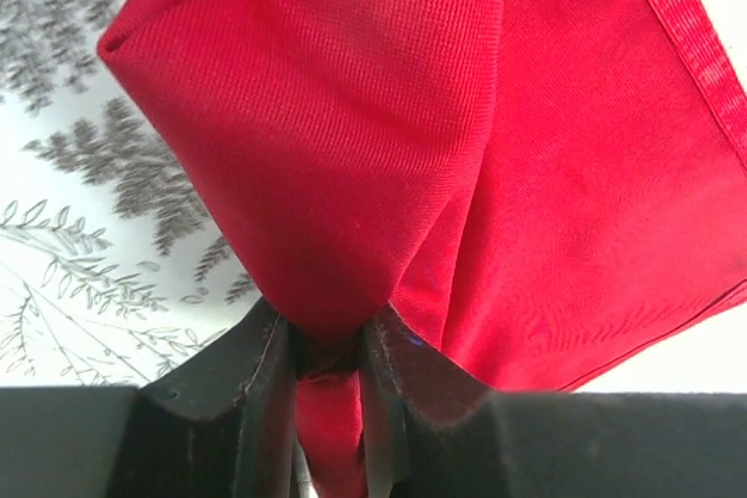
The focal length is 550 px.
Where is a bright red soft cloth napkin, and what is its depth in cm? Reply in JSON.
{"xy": [457, 104], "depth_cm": 10.5}
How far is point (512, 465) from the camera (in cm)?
3.0
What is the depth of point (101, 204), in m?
0.12
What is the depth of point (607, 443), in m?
0.03
